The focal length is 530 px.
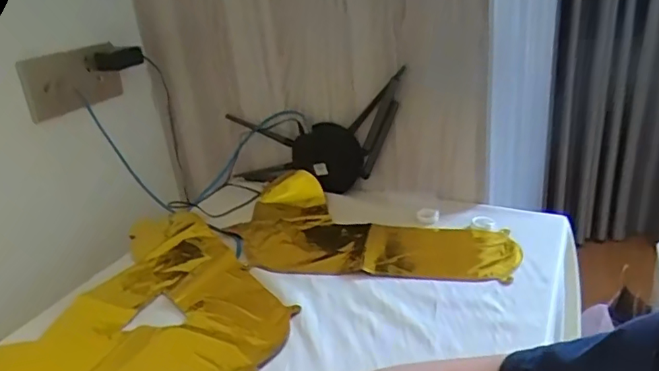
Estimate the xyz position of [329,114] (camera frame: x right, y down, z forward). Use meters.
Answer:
(-0.001, -0.113, 0.838)

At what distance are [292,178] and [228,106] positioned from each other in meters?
0.176

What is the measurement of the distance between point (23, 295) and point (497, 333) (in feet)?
2.244

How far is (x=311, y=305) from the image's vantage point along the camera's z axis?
1.965ft

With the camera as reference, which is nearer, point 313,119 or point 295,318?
point 295,318

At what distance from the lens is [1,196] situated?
776 millimetres

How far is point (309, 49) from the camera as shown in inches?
30.61

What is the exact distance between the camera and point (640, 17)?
203.2 centimetres

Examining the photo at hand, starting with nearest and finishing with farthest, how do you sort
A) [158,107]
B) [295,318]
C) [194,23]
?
[295,318] < [194,23] < [158,107]

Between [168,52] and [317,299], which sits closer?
[317,299]

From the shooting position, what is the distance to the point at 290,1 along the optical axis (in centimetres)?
78.3

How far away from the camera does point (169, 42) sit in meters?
0.914

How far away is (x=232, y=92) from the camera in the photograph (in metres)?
0.898

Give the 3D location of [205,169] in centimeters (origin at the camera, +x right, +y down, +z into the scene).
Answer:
(-23.6, -3.0, 100.1)

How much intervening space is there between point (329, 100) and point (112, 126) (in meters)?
0.405

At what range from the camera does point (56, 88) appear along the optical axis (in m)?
0.795

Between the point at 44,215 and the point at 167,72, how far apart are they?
1.044 ft

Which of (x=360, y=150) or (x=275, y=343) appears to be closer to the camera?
(x=275, y=343)

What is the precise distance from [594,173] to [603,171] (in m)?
0.050

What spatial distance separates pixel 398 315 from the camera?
1.868 feet

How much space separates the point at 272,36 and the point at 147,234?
368 millimetres

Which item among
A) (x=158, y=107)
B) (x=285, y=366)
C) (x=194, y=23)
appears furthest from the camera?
(x=158, y=107)

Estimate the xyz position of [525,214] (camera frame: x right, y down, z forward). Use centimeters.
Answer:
(27.8, 4.1, 74.7)
